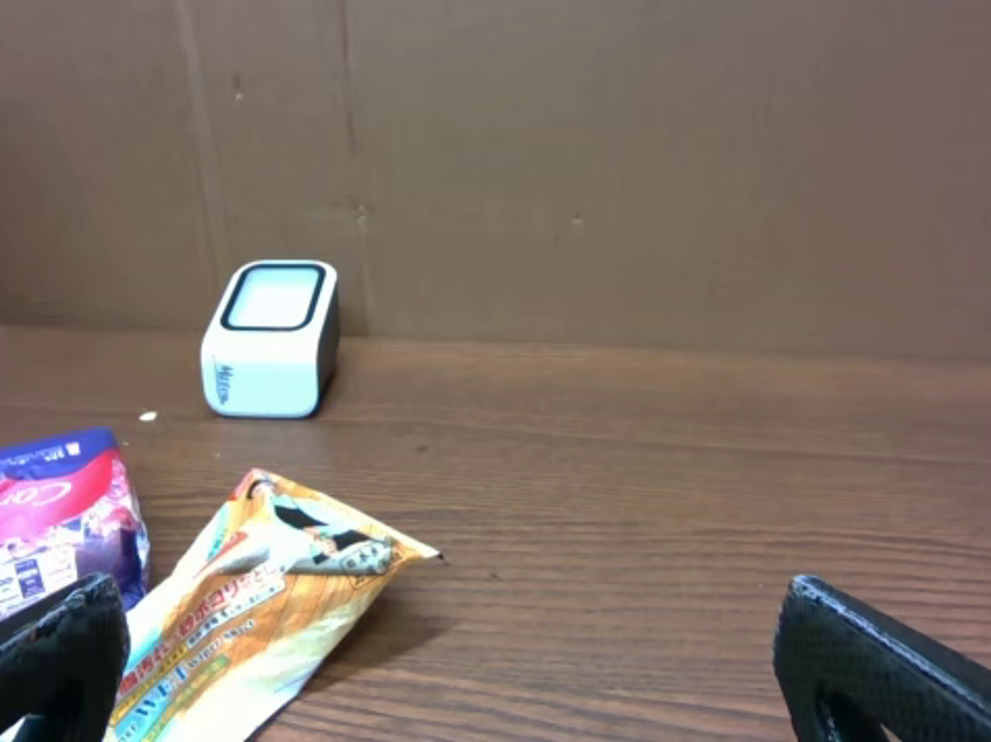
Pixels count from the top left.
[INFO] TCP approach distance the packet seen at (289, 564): 16.1 centimeters.
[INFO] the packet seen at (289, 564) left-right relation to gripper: Left.
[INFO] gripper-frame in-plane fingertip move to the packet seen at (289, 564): Left: 7.0 centimeters, down: 13.1 centimeters.
